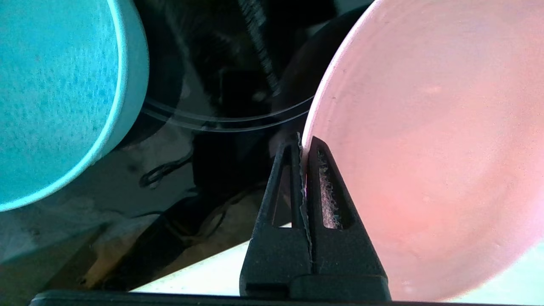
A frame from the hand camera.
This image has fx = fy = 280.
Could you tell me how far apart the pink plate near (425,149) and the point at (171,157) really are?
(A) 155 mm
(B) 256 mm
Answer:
A
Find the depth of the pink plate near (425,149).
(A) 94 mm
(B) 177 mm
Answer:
B
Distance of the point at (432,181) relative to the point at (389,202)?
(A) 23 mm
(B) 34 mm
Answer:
B
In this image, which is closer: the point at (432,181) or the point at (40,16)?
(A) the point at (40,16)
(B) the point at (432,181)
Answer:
A
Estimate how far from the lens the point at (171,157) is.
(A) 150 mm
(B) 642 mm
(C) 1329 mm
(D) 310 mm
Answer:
A
